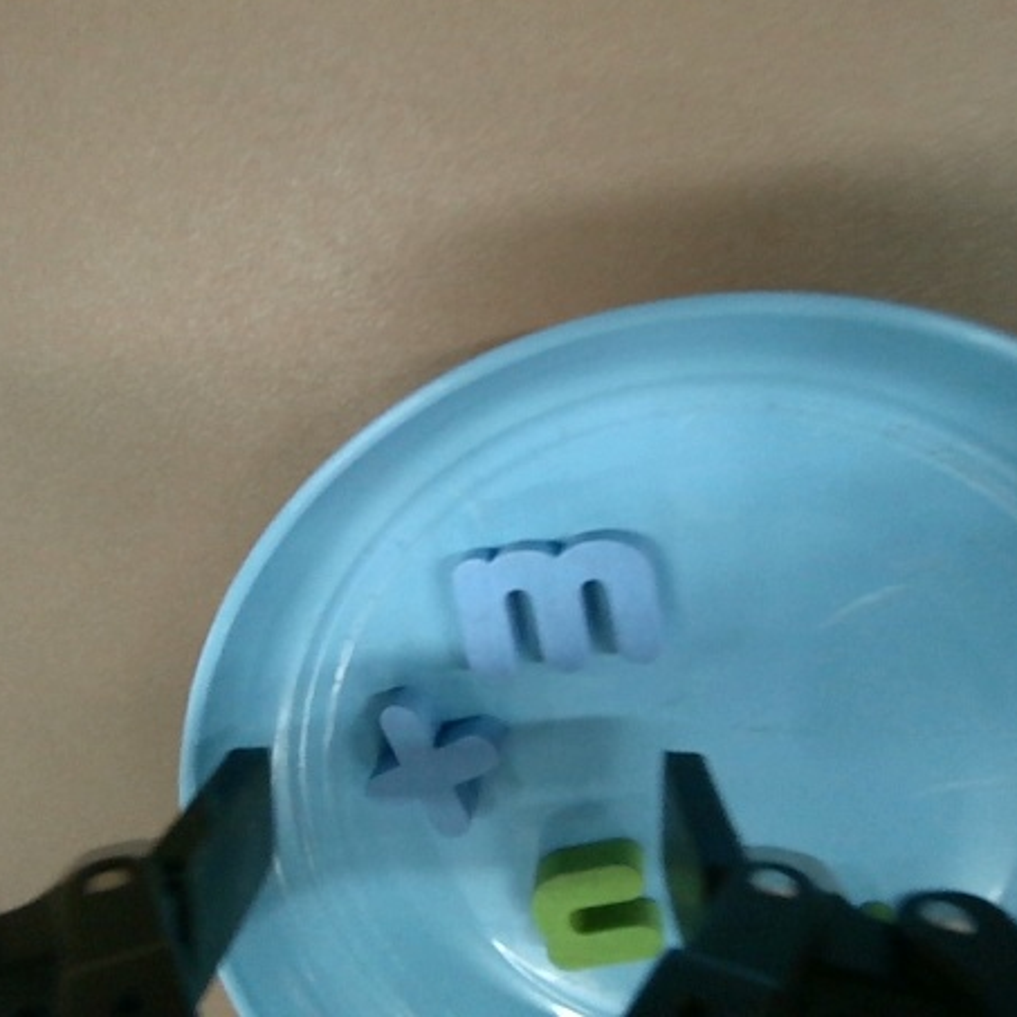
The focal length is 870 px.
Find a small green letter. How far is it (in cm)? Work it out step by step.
Location: (596, 901)
Opposite edges: (580, 846), (607, 966)
Size in pixels = √((607 - 580)² + (966 - 846)²) = 123 px
Real size ≈ 2.5 cm
Depth = focal length · real size / size in pixels = 870 · 2.5 / 123 = 17.7 cm
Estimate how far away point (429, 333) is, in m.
0.160
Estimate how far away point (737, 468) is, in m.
0.155
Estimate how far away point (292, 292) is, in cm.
16.1
